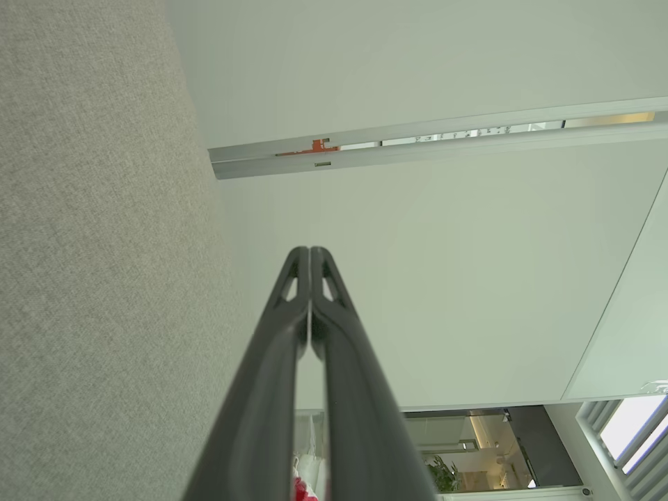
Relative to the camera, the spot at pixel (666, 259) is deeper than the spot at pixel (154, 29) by 650 millimetres.
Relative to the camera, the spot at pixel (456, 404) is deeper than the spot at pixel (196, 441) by 976 millimetres.
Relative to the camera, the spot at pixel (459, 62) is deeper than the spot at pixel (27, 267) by 495 millimetres.
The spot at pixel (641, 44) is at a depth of 634 millimetres.
